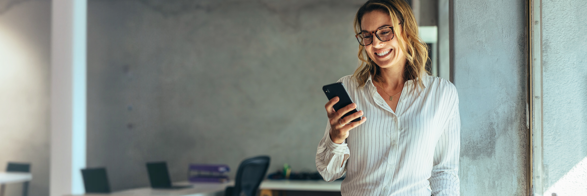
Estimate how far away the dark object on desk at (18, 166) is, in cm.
419.9
